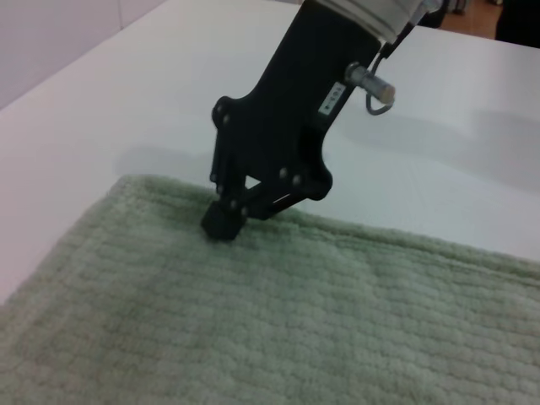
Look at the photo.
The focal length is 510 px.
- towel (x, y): [254, 338]
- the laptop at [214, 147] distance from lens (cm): Not in view
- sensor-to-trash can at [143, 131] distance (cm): Trash can not visible
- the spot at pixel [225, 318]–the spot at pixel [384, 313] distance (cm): 8.5
